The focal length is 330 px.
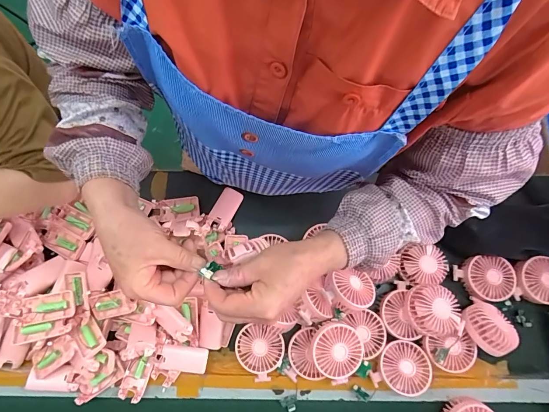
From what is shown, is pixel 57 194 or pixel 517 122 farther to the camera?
pixel 57 194

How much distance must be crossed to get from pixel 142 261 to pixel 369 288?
451mm

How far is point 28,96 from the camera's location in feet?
1.503

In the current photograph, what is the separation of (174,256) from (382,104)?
0.713ft

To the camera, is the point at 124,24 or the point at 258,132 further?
the point at 258,132

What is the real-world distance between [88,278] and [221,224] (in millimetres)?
259

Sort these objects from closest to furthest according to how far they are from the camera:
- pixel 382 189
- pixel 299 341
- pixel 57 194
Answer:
1. pixel 382 189
2. pixel 57 194
3. pixel 299 341

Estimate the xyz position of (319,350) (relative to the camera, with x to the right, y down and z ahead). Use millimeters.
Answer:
(75, 245, 561)

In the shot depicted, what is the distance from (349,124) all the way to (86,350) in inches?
22.55

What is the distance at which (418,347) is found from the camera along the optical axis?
61.8cm

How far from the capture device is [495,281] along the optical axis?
65.2 centimetres

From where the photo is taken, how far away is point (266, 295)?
0.941 ft

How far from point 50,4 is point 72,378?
23.39 inches

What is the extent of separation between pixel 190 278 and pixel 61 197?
36.4 cm

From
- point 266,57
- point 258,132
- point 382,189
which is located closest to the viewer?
point 266,57

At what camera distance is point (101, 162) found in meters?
0.307

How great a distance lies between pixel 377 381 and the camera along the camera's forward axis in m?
0.601

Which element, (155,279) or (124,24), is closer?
(124,24)

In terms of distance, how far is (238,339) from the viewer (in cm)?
60.6

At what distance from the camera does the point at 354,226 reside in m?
0.340

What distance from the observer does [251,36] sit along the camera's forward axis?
23.0 cm

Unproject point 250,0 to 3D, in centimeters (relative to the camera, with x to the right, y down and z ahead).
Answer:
(-1.6, -13.3, 21.2)

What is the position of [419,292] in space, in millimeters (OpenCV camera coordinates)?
(258, 155, 602)
